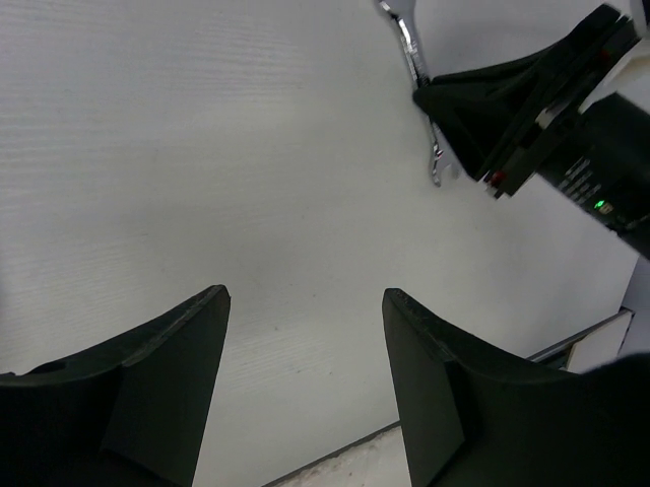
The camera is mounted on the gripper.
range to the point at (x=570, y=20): 34.6 cm.
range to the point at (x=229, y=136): 23.8 cm.
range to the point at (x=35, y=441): 5.4 cm.
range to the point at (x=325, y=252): 30.6 cm.
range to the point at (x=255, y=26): 22.3 cm.
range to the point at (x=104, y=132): 20.6 cm.
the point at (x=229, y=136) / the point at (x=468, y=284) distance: 29.3 cm.
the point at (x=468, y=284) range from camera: 41.4 cm.
